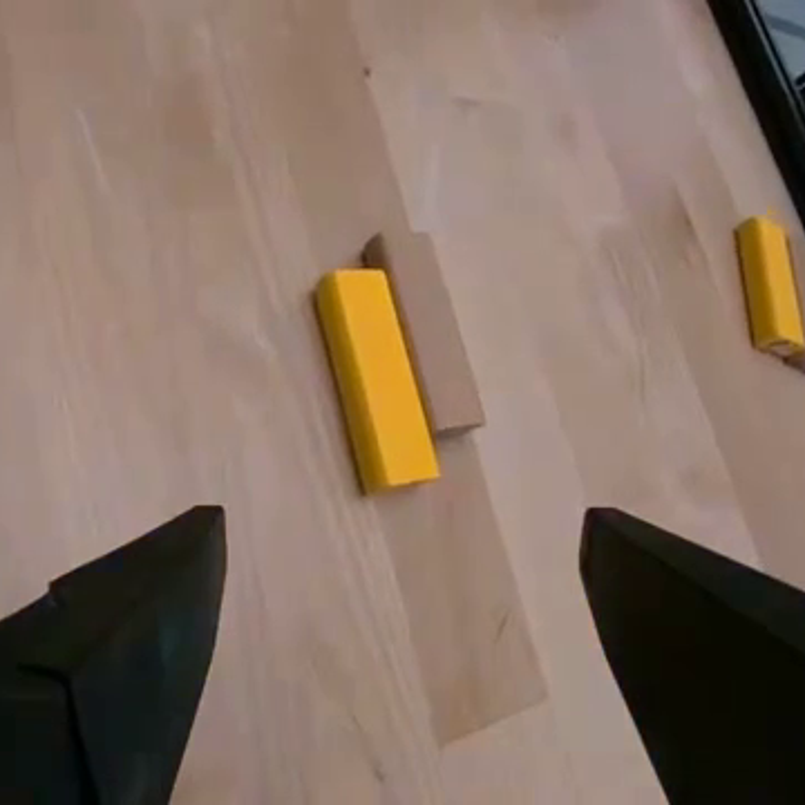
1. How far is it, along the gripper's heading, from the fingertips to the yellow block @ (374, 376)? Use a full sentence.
Moving straight along its axis, the tool tip reaches the level of the yellow block @ (374, 376) after 0.130m.
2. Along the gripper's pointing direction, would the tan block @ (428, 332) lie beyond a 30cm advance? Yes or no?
no
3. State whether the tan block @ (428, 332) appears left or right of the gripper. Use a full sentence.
In the photo, the tan block @ (428, 332) is found to the right of the gripper.
